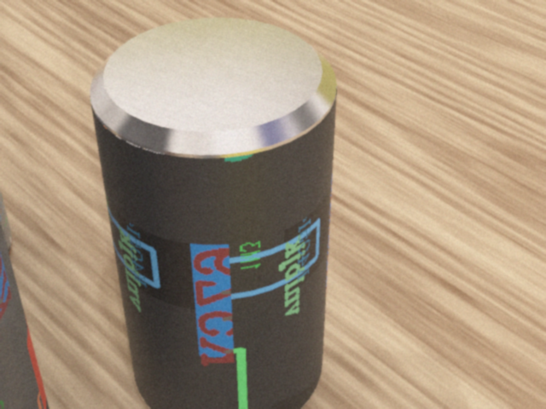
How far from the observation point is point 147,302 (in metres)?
0.254

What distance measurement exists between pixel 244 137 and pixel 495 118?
0.821 feet

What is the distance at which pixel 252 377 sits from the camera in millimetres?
266

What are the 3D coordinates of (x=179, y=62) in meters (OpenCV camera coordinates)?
(-0.025, -0.038, 0.236)

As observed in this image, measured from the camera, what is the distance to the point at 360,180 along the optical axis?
0.395 m

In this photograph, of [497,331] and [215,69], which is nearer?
[215,69]

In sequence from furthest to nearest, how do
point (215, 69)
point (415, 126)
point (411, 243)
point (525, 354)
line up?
point (415, 126) > point (411, 243) > point (525, 354) > point (215, 69)

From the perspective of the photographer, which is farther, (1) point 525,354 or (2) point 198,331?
(1) point 525,354

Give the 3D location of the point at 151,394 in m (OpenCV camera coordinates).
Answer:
(-0.039, 0.062, 0.285)

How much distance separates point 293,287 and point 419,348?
87mm

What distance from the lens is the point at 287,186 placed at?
22.5 cm

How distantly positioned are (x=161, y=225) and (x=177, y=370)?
0.058 meters

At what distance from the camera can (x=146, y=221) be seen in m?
0.231

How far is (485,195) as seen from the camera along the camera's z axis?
386 millimetres

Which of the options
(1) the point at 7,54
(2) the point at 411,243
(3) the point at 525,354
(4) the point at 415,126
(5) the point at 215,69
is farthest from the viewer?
(1) the point at 7,54

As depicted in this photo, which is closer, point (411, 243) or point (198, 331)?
point (198, 331)

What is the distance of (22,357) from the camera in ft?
0.735

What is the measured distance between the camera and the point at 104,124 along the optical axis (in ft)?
0.728

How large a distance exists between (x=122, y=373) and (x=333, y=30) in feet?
0.865

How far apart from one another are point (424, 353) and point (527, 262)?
0.067 metres

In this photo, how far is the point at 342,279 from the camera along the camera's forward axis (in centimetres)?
34.6

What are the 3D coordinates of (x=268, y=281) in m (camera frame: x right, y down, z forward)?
(-0.001, 0.021, 0.243)
